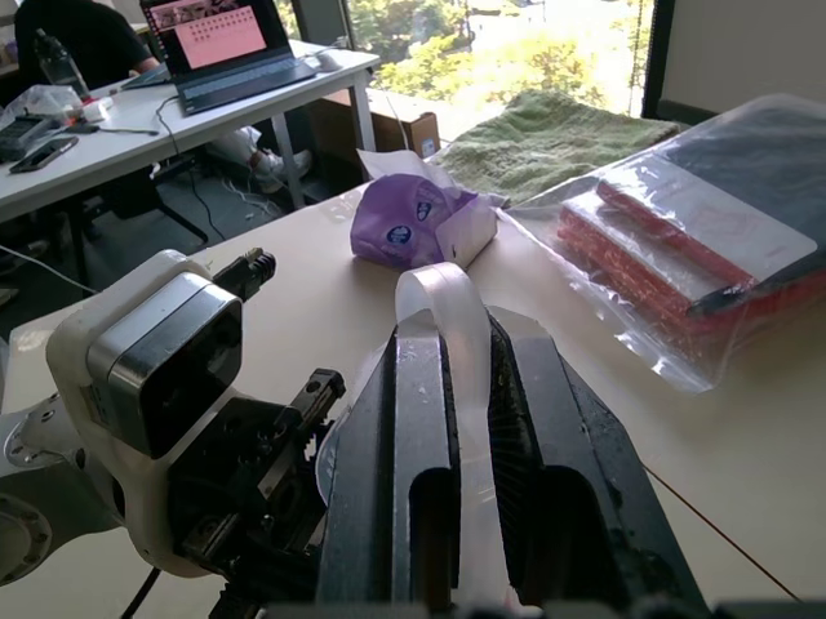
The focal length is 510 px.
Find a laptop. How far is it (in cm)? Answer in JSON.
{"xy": [225, 48], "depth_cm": 137.3}
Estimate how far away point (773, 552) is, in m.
0.264
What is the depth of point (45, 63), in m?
1.411
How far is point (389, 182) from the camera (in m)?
0.492
